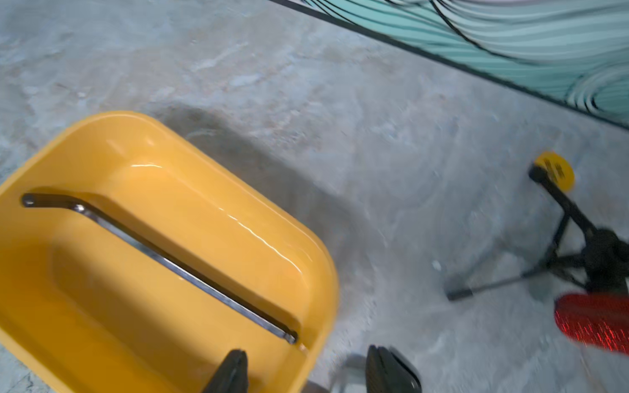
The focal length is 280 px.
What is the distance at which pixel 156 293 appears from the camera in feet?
0.784

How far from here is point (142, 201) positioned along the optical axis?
0.855ft

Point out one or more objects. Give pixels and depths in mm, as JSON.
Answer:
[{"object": "yellow storage box", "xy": [21, 302], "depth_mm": 198}, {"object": "long black hex key", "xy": [170, 263], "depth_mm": 242}]

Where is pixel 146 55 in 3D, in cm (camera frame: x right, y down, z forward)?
(-19.2, -14.9, 31.6)

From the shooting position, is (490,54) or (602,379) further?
(490,54)

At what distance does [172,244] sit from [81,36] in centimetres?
25.3

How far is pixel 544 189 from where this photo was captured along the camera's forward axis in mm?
356

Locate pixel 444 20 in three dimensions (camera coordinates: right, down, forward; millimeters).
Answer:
(164, -210, 377)

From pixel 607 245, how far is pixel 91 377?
40.8 cm

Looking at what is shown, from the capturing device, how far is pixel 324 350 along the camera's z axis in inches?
9.84

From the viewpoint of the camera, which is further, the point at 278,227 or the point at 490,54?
the point at 490,54

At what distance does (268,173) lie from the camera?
0.969 feet

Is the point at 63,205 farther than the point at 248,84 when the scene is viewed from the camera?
No

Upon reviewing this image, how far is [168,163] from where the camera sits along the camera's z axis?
0.879 feet

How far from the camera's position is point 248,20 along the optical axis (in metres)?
0.362

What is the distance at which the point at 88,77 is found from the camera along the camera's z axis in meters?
0.293

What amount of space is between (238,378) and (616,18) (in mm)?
491

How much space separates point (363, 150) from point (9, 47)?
39.4cm
